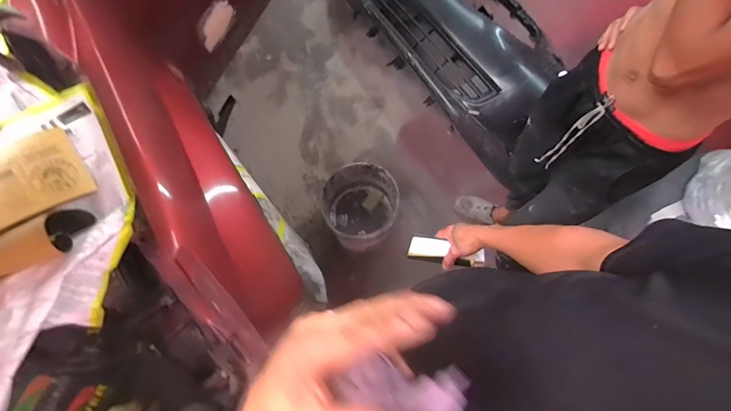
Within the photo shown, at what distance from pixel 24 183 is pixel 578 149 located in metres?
1.058

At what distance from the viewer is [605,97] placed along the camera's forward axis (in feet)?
2.269

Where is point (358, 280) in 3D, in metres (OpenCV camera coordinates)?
(-0.030, 0.322, 1.522)

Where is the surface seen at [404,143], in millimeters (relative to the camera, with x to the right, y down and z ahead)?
(180, -288, 1647)

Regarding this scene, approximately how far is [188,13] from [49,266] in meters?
1.139

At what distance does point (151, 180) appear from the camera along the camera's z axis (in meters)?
0.611

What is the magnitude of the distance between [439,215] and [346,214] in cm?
42.0

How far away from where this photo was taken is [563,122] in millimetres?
800

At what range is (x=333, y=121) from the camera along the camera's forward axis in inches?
68.12

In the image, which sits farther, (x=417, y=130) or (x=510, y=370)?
(x=417, y=130)

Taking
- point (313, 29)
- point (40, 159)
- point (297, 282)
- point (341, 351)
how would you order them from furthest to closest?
point (313, 29) → point (297, 282) → point (40, 159) → point (341, 351)

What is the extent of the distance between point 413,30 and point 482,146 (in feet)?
1.871

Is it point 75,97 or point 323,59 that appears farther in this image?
point 323,59

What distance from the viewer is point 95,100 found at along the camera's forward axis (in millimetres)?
632

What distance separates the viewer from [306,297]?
801 mm

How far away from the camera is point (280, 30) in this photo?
1780 millimetres

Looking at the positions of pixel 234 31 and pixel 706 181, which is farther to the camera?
pixel 234 31

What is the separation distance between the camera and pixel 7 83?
62.6 cm

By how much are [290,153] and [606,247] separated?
143.2 cm

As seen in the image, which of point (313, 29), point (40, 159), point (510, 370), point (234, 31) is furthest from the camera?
point (313, 29)

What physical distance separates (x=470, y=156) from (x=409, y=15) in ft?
2.101

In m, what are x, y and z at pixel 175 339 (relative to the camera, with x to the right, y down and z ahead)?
(-0.429, 0.303, 0.792)

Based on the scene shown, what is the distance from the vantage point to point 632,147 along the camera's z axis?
26.89 inches
